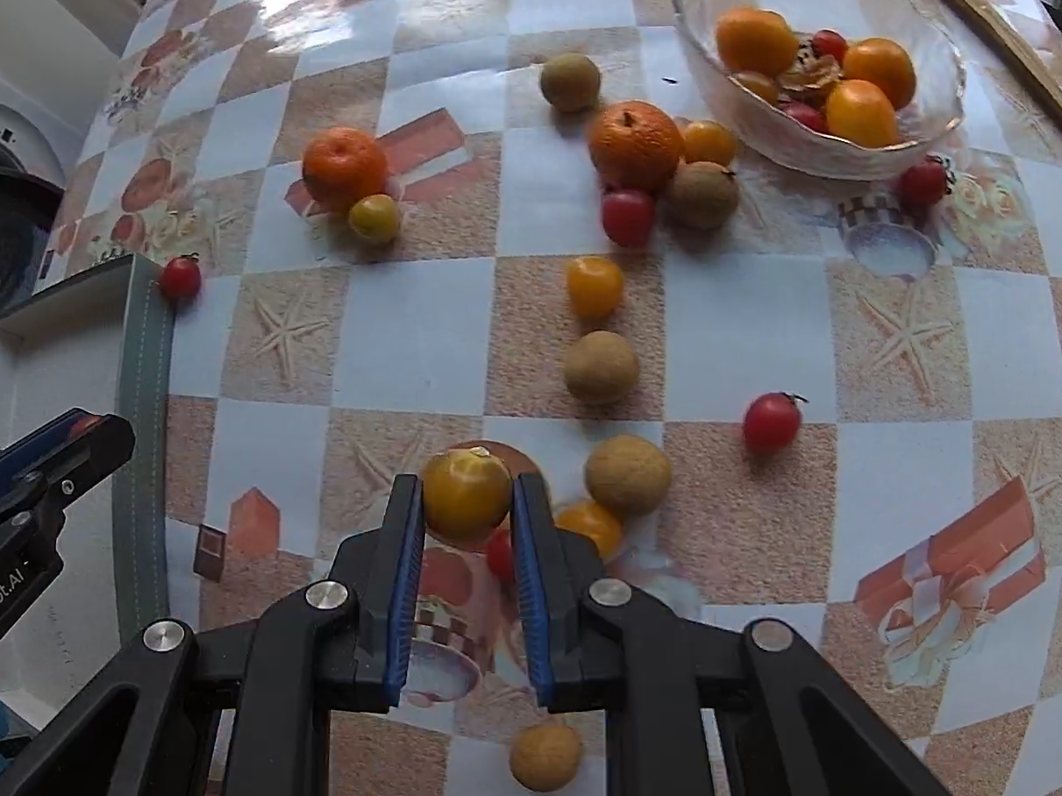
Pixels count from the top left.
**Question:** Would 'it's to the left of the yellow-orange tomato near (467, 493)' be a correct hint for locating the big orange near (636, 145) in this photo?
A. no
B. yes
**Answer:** A

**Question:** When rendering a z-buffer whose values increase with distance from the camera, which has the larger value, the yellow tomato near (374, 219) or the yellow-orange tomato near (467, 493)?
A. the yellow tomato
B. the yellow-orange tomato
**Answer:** A

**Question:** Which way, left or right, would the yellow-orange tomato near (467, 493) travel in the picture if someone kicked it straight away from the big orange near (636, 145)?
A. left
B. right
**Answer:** A

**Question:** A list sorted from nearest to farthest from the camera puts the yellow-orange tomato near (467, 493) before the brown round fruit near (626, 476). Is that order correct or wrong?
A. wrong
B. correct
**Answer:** B

